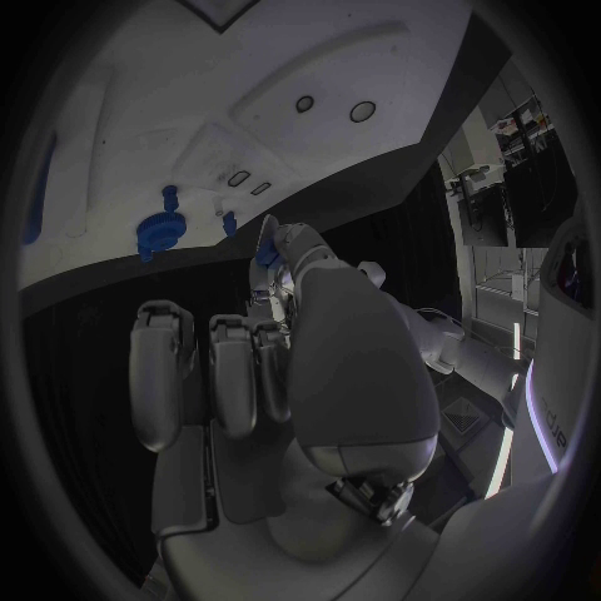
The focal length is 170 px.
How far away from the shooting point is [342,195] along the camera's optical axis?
306 millimetres

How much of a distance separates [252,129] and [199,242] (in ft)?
0.768

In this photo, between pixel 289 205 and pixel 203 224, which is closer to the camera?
pixel 203 224

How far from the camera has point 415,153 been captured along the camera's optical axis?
0.175m

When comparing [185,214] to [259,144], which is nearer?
[259,144]

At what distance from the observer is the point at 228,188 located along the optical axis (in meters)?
0.151

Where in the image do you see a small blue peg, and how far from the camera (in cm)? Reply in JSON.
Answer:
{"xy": [229, 222], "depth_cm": 21.7}

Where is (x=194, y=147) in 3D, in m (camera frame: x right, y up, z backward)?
(-0.070, 0.085, -0.087)

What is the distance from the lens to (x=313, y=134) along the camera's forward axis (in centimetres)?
11.4

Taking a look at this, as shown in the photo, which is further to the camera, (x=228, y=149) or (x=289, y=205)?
(x=289, y=205)

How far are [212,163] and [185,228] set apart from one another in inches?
3.69

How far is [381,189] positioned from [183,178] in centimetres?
37.2

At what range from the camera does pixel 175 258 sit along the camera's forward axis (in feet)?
1.000

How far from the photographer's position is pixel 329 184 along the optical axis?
0.240 metres

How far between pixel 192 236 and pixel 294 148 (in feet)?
0.647

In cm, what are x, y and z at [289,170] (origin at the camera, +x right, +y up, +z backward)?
(-0.6, 11.2, -16.3)

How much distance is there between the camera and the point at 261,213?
0.263m

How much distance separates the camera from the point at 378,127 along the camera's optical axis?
11.4 cm
